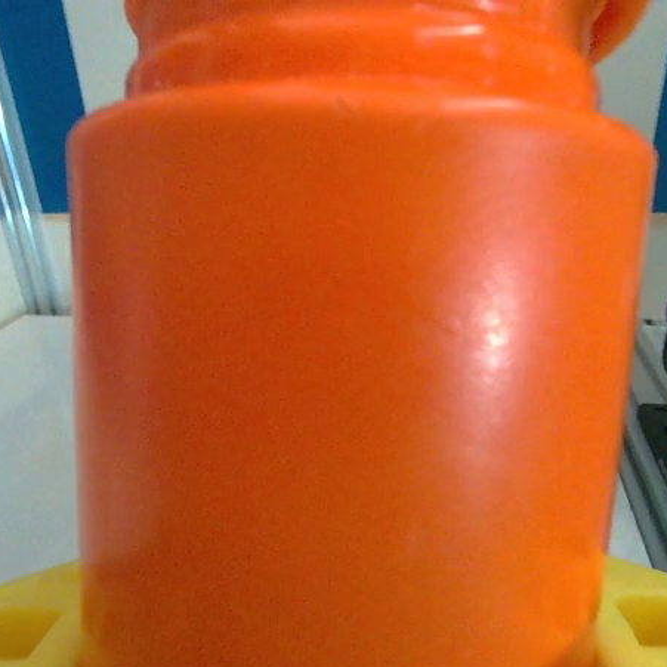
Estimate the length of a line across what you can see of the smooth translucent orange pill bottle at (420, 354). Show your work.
Actual span ≈ 5.4 cm
Edge pixels: (77, 354), (627, 354)
Span in the image = 627 - 77 = 550 px
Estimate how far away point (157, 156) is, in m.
0.049
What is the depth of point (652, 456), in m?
0.436
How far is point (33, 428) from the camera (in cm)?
52.9
